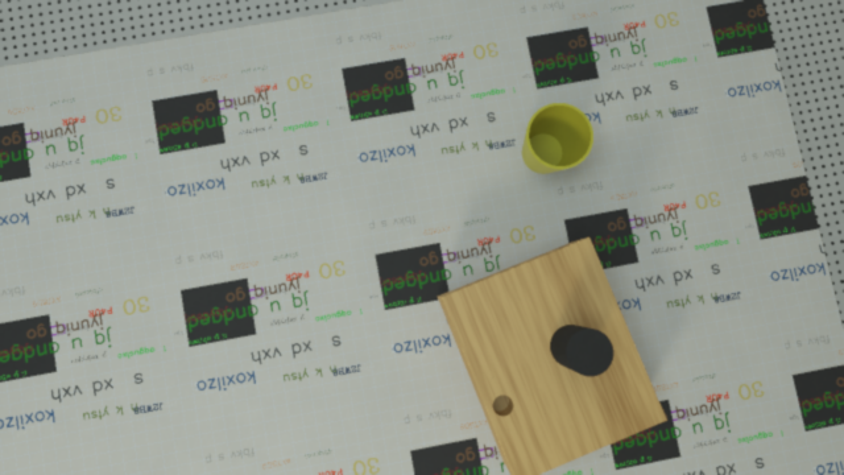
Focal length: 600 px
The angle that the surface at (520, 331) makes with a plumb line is 90 degrees.
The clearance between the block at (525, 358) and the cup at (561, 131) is 2.9 inches.
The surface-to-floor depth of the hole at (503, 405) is 1.0 inches.
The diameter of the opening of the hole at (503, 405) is 0.8 inches.
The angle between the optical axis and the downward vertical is 5 degrees.
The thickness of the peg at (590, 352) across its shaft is 1.7 inches.
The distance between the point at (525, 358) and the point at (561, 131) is 10.2 inches.
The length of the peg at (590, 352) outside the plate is 2.5 inches.
